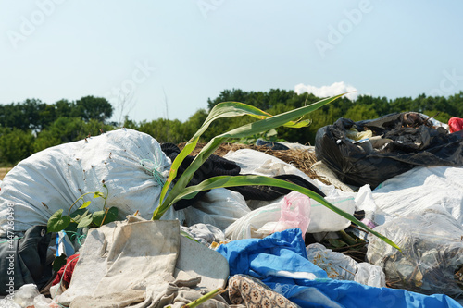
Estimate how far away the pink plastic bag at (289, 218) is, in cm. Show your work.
Opposite edges: (295, 191), (283, 230)
Real size: about 25.7 cm
Size in pixels = sqrt((295 - 283)^2 + (230 - 191)^2) = 41 px
Focal length: about 380 px
Depth = focal length * real size / size in pixels = 380 * 25.7 / 41 = 238.2 cm
